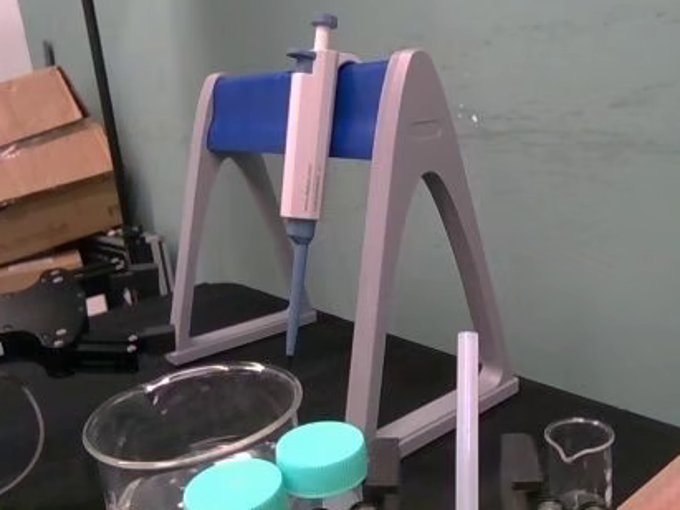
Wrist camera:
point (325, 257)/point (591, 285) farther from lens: point (325, 257)
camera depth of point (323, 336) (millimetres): 680
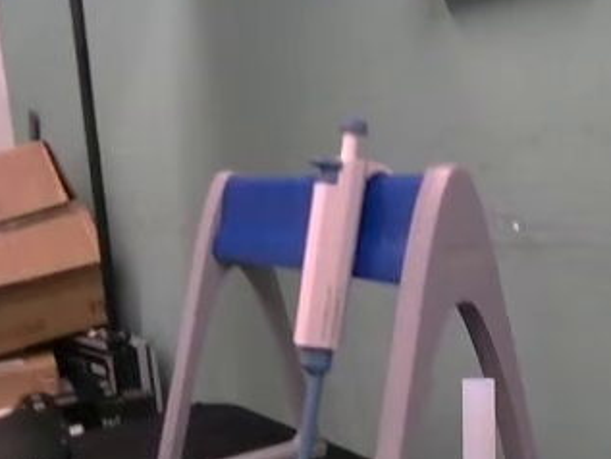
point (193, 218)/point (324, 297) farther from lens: point (193, 218)
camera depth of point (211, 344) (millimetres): 1605
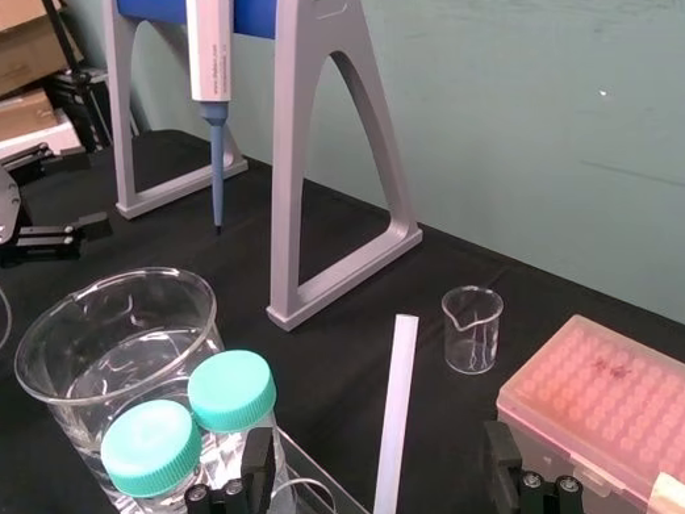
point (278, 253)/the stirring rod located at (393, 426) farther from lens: point (278, 253)
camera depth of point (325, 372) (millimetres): 366
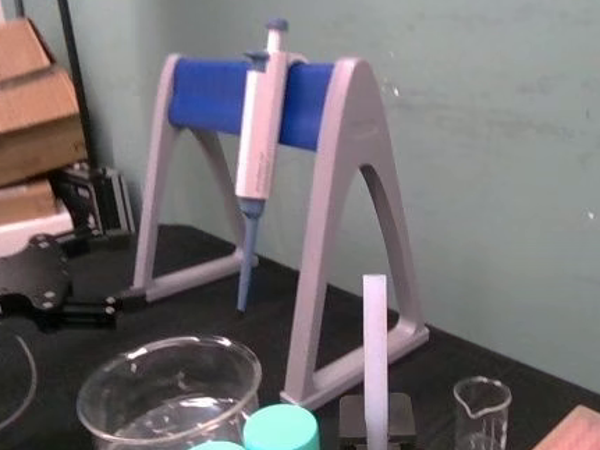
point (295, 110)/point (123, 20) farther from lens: point (123, 20)
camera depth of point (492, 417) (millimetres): 357
